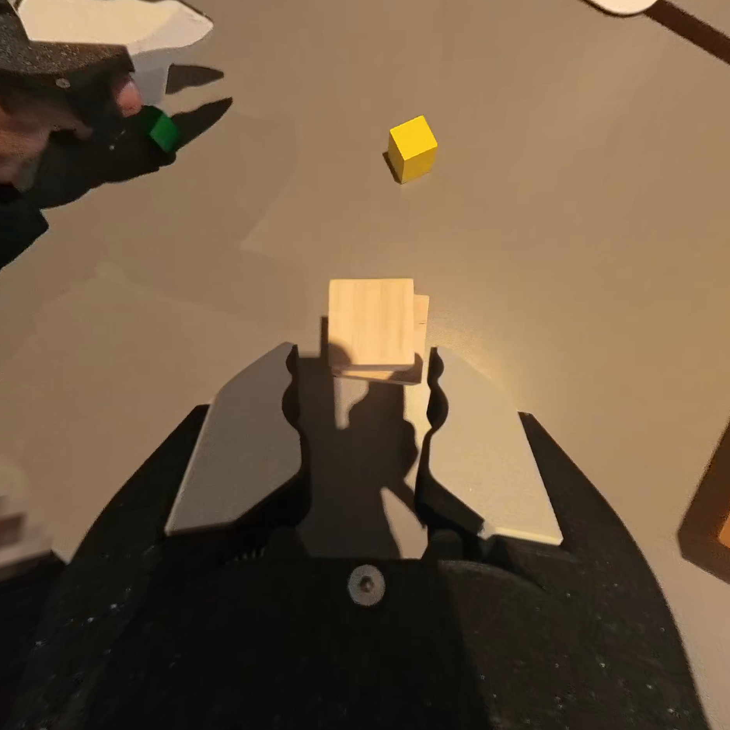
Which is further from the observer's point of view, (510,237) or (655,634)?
(510,237)

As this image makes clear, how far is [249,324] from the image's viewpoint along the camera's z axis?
9.09 inches

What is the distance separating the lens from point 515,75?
24.1cm

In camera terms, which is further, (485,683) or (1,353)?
(1,353)

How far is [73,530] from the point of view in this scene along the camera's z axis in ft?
0.722

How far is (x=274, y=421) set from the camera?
83 mm

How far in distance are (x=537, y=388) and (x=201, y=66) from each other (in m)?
0.358

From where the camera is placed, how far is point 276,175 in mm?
240

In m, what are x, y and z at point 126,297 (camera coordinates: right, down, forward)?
(-0.179, -0.051, 0.235)

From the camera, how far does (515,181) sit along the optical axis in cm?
23.4

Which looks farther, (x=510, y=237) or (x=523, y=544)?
(x=510, y=237)

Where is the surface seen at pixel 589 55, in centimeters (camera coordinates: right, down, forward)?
(17.1, -23.7, 24.1)

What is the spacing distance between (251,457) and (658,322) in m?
0.283

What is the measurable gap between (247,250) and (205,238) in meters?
0.034

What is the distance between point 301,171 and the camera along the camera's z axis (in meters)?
0.240

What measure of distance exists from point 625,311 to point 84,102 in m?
0.366

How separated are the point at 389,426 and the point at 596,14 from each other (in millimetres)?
354

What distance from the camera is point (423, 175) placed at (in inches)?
9.33

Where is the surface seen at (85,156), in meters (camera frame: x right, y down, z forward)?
(-0.220, -0.163, 0.246)

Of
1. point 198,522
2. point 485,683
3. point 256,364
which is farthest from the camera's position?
point 256,364

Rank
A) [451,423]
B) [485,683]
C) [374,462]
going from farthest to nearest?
[374,462]
[451,423]
[485,683]

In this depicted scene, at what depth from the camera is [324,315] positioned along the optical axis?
0.755 ft

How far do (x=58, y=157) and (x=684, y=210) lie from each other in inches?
18.76
